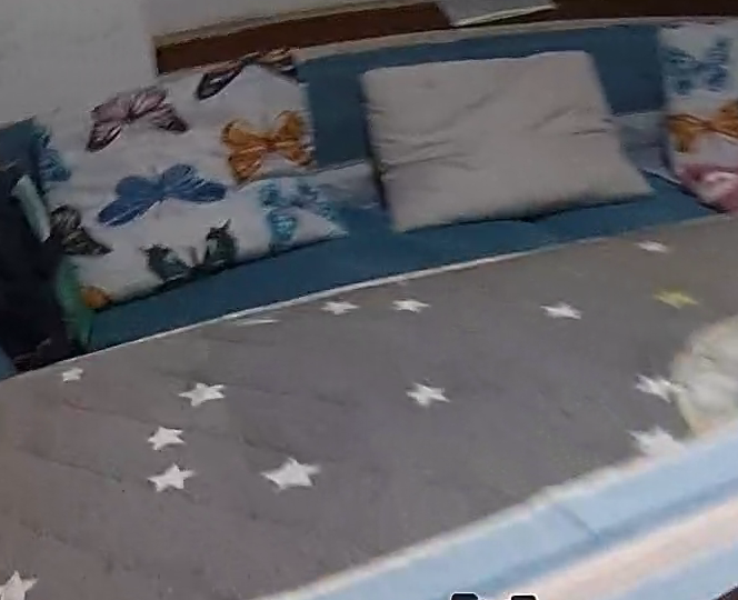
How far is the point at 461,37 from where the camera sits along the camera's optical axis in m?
2.093

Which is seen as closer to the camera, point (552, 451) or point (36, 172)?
point (552, 451)

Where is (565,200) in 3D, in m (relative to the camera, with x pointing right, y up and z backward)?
(0.432, 0.228, -1.825)

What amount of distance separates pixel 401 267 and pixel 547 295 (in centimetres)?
102.5

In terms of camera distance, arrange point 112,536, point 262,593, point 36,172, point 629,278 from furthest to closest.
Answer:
point 36,172, point 629,278, point 112,536, point 262,593

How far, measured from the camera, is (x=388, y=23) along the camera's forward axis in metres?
2.195

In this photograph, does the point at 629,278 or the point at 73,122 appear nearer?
the point at 629,278

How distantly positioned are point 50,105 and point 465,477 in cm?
182.3

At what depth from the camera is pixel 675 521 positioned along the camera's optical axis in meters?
0.332

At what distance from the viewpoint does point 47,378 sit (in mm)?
581

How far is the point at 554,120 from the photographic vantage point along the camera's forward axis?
6.356ft

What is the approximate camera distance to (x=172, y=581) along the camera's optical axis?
1.161 ft

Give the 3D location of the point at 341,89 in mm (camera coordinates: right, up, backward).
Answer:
(-73, 501, -1943)

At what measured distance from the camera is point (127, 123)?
5.682 feet

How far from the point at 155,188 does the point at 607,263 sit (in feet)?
4.111

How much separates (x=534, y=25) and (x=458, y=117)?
0.522m

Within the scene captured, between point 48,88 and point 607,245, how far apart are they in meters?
1.642

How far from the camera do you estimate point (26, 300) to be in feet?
4.231

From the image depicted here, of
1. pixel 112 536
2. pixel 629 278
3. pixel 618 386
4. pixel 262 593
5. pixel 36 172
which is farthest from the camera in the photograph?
pixel 36 172

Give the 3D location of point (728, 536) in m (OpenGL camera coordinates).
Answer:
(0.151, -0.098, -0.318)

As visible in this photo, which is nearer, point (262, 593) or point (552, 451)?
point (262, 593)

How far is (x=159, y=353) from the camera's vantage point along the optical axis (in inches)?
23.23

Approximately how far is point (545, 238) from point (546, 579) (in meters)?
1.422
